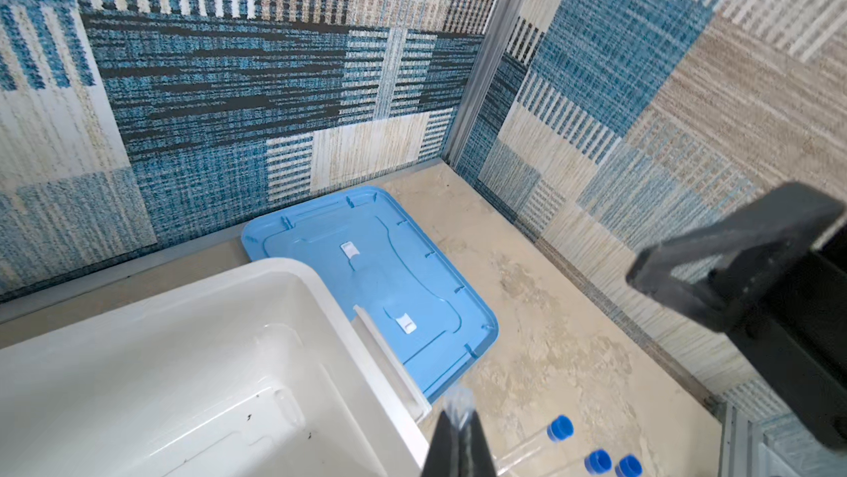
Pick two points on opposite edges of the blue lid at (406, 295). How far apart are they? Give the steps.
Physical size ≈ 35.1 cm
Edge pixels: (293, 205), (481, 354)
Size in the image = √((481 − 293)² + (354 − 205)²) = 240 px
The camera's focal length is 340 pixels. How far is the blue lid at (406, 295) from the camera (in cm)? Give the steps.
Distance = focal length × physical size / size in the image = 340 × 35.1 / 240 = 49.7 cm
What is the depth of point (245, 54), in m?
0.374
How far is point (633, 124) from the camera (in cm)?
56.4
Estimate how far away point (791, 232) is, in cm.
12.2
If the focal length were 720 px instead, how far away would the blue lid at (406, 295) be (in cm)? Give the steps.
Distance = focal length × physical size / size in the image = 720 × 35.1 / 240 = 105.3 cm
